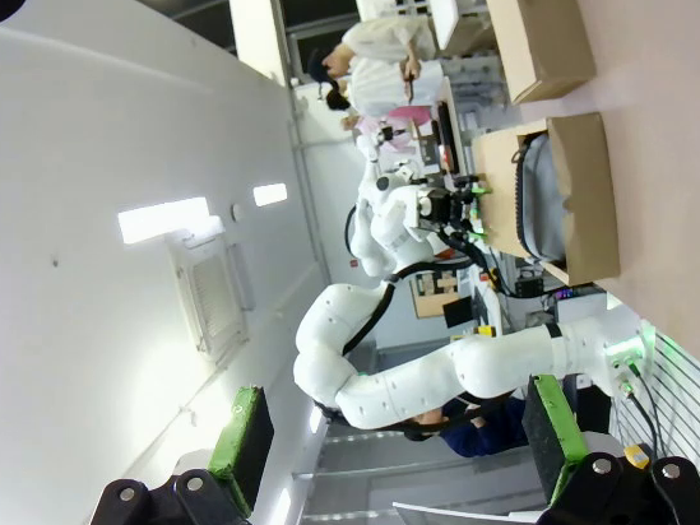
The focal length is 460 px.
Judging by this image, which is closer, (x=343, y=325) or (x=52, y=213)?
(x=343, y=325)

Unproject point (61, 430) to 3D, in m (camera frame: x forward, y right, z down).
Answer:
(1.532, -1.160, 0.659)

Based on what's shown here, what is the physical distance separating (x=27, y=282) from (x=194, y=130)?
6.348ft

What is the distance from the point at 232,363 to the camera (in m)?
3.133

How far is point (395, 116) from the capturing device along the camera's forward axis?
401.9 cm

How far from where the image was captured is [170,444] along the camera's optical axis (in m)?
2.224

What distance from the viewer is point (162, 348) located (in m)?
2.381

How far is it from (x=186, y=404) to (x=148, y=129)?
1.626 metres

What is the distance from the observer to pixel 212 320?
2.978m

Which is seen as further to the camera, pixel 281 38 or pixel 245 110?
pixel 281 38

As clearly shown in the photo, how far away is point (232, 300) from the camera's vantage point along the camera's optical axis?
3326 millimetres

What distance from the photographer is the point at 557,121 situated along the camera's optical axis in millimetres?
570

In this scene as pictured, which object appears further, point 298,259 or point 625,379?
point 298,259

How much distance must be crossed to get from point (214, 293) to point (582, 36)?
2895mm

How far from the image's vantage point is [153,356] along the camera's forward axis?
7.496 ft

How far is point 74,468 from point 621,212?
2011 mm

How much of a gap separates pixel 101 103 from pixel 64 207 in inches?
25.72

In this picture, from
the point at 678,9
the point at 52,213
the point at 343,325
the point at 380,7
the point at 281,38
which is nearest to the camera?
the point at 678,9

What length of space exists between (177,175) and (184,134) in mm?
343

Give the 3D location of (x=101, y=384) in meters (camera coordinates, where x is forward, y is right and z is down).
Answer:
(1.839, -1.119, 0.537)

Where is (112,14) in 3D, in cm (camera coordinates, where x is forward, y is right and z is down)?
(216.1, -136.4, -141.9)

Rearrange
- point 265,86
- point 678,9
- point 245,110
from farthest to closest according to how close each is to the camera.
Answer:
1. point 265,86
2. point 245,110
3. point 678,9

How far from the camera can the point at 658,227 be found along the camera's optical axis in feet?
1.538
